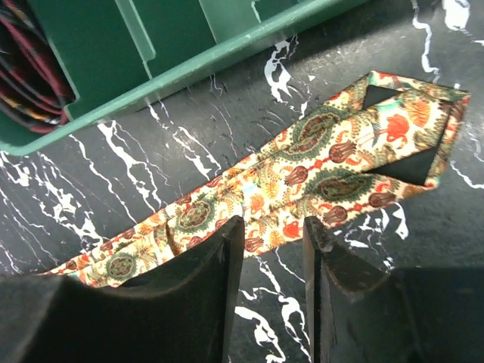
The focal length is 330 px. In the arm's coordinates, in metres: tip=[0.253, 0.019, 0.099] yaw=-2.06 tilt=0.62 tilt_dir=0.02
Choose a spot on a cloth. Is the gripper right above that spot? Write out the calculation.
Cloth: at (320, 172)
Where the gripper would land: (310, 177)
Offset right in the image ~ 0.007 m
Offset up in the image ~ 0.005 m
Image right, in the arm's axes = (cos(yaw), sin(yaw)) = (cos(-2.06), sin(-2.06)) = (-0.470, -0.883)
Image up, in the arm's axes = (-sin(yaw), cos(yaw)) = (0.883, -0.470)
Move = offset right * image right + offset up * image up = 0.007 * (-0.470, -0.883) + 0.005 * (0.883, -0.470) = (0.001, -0.009) m
Goal = tip + move = (0.253, 0.019) + (0.001, -0.009) = (0.254, 0.010) m
Distance to move = sqrt(0.001**2 + (-0.009)**2) = 0.009 m
Lined up (within 0.02 m)? 0.009 < 0.02, so yes
